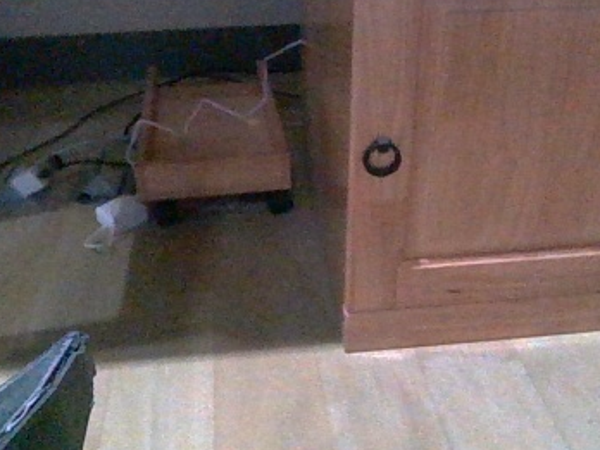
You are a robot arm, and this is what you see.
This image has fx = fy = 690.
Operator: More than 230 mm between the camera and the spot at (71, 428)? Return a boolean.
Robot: false
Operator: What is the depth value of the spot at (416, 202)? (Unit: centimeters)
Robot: approximately 75.8 cm
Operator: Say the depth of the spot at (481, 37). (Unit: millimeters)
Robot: approximately 672 mm
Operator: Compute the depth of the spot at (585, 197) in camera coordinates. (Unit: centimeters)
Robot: approximately 77.6 cm
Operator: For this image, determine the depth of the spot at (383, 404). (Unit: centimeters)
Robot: approximately 82.1 cm
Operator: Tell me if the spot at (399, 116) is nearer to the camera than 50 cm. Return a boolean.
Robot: false
